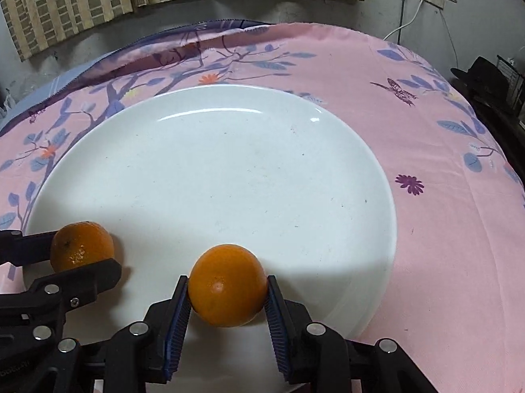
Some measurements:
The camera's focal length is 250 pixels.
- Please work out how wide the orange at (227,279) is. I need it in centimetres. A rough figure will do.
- The orange at (227,279): about 3 cm.
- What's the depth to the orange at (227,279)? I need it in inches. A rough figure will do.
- Maybe 4 in.
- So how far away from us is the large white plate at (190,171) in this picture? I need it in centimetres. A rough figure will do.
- Maybe 19 cm.
